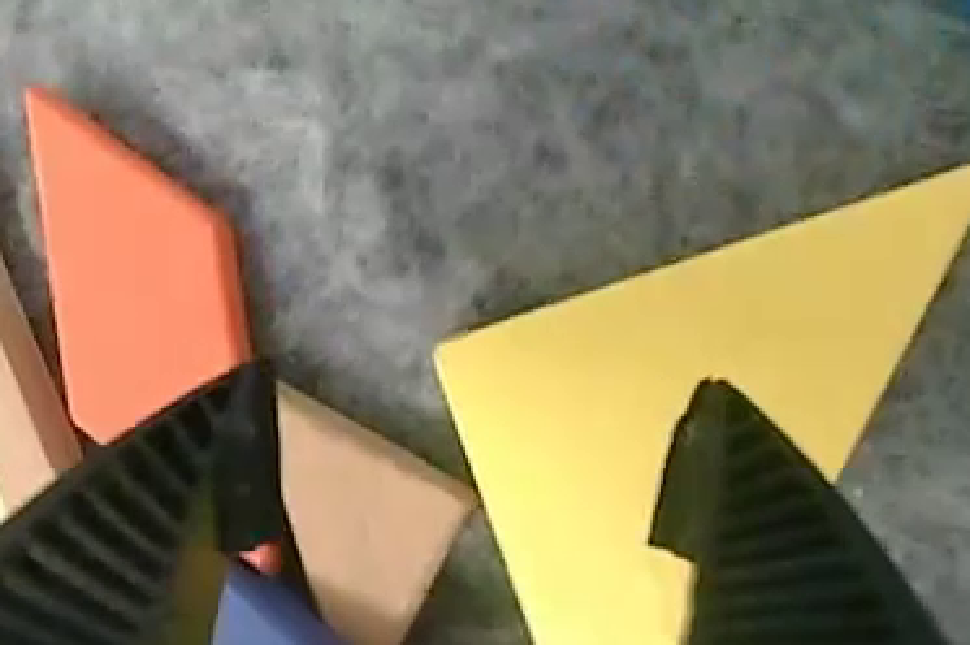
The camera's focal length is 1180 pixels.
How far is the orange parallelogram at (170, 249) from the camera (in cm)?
17.8
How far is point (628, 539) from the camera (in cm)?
14.8
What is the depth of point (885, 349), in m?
0.14
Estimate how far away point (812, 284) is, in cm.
14.0
